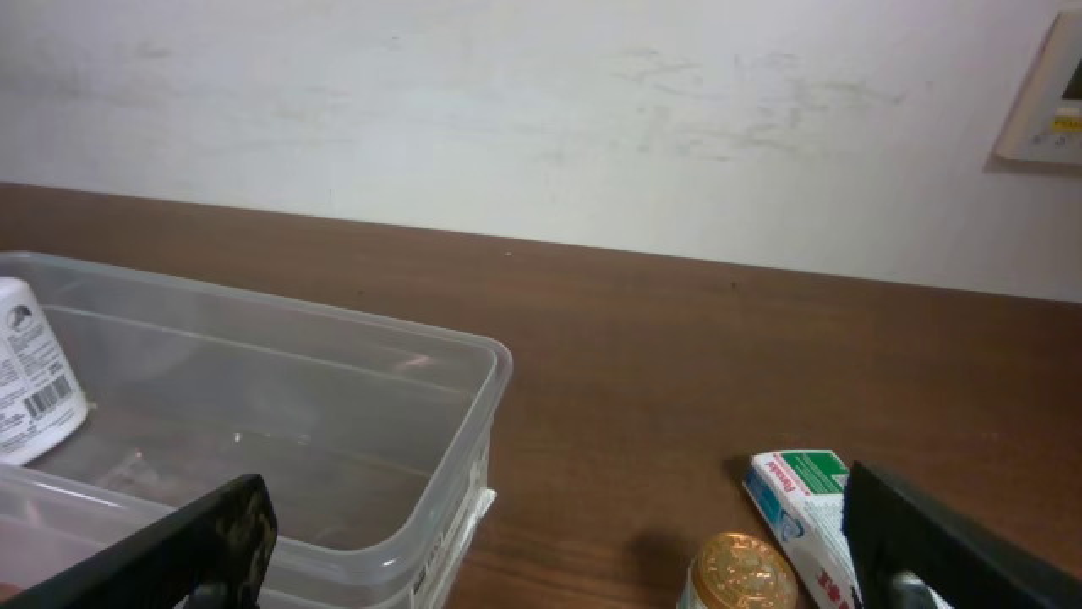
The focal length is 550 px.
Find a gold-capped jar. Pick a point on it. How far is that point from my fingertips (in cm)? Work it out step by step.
Where the fingertips would meet: pixel (534, 504), depth: about 9.5 cm
Gold-capped jar: pixel (741, 577), depth: about 21.9 cm
Ahead = object depth - fingertip depth = 21.9 - 9.5 = 12.4 cm
Right of the fingertips: about 8.3 cm
Down from the fingertips: about 7.6 cm
Distance = sqrt(ahead^2 + right^2 + down^2) = sqrt(12.4^2 + 8.3^2 + 7.6^2) = 16.7 cm
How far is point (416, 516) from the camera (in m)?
0.181
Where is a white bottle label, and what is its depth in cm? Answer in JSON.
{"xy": [43, 405], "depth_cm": 31.3}
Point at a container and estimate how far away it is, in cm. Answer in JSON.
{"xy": [328, 398], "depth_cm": 30.8}
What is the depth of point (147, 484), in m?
0.302
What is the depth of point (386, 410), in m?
0.299
